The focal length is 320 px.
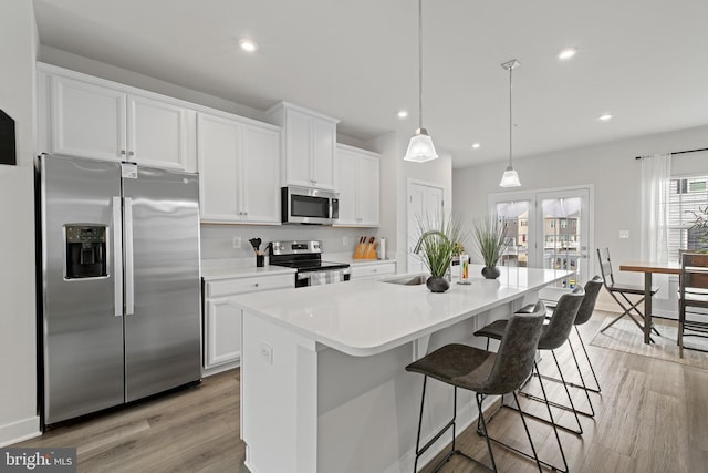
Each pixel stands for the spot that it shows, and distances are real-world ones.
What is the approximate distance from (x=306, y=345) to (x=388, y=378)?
564mm

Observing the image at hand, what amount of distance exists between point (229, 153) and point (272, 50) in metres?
1.10

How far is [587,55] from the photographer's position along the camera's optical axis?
258 centimetres

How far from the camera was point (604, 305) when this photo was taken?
5.08 meters

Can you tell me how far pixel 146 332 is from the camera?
7.60ft

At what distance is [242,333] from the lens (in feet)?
5.48

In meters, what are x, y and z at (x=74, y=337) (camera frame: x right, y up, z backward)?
(-1.80, -0.65, -2.04)

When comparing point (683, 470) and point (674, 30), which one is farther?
point (674, 30)

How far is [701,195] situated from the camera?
14.1ft

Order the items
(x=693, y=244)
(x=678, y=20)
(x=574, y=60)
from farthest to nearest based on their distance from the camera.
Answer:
1. (x=693, y=244)
2. (x=574, y=60)
3. (x=678, y=20)

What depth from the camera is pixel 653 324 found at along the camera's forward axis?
4.32 metres

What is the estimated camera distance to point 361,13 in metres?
2.10

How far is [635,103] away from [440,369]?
13.2ft

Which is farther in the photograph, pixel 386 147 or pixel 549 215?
pixel 549 215

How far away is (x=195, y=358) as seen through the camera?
2551 millimetres

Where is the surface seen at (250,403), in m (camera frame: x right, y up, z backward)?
(-0.52, -0.84, -1.60)

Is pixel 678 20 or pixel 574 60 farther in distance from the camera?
pixel 574 60

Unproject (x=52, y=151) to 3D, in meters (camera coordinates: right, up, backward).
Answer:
(-2.16, 0.61, -2.27)

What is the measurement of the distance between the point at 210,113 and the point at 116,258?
5.27ft

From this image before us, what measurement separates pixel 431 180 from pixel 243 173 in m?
3.04

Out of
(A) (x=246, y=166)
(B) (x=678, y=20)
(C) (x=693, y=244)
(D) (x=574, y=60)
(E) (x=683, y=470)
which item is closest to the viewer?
(E) (x=683, y=470)

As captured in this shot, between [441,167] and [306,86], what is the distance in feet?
9.71

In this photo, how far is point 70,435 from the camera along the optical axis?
1.95 metres
